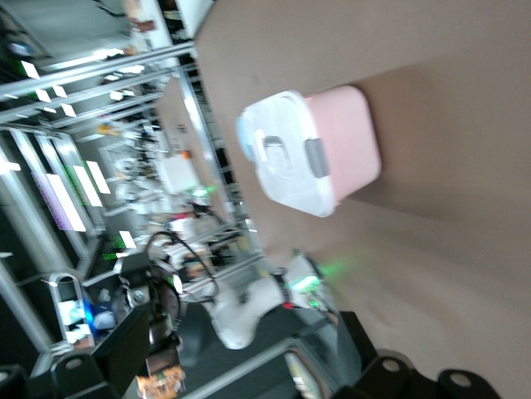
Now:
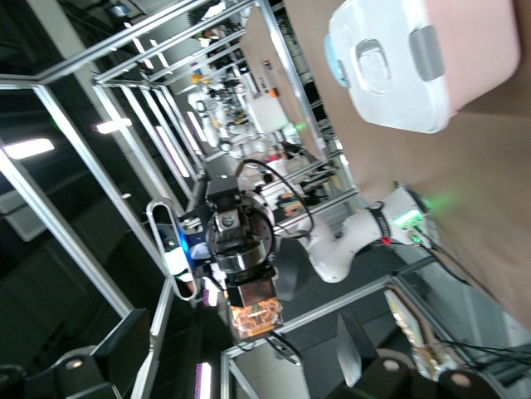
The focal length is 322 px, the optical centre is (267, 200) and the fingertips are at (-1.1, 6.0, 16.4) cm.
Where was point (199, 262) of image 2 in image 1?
[102, 332]
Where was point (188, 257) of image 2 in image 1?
[92, 327]
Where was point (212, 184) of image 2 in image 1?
[125, 260]
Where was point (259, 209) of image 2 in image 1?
[167, 279]
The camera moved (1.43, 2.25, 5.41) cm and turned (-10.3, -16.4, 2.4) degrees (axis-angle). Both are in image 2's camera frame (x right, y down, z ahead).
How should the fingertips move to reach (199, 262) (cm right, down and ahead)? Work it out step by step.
Same point in image 1: (102, 332)
Lens distortion: small, but there's too little parallax to triangulate reliably
Estimated depth ≈ 37.4 cm
Right of the camera = (x - centre x) * depth / focal length = (199 - 267) * 37.4 / 322 = -7.9 cm
Down from the camera = (y - centre y) * depth / focal length = (262 - 200) * 37.4 / 322 = 7.2 cm
Offset = (right, down, depth) - fingertips = (-7.9, 7.2, 37.4) - (-1.1, 6.0, 16.4) = (-6.8, 1.2, 21.0) cm
Between the fingers? no
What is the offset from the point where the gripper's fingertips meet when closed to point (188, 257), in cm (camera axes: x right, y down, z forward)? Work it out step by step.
Same point in image 1: (92, 327)
Lens distortion: small, but there's too little parallax to triangulate reliably
Estimated depth ≈ 36.7 cm
Right of the camera = (x - centre x) * depth / focal length = (188 - 267) * 36.7 / 322 = -9.0 cm
Down from the camera = (y - centre y) * depth / focal length = (257 - 200) * 36.7 / 322 = 6.5 cm
Offset = (right, down, depth) - fingertips = (-9.0, 6.5, 36.7) - (-1.1, 6.0, 16.4) = (-7.9, 0.5, 20.3) cm
Between the fingers? no
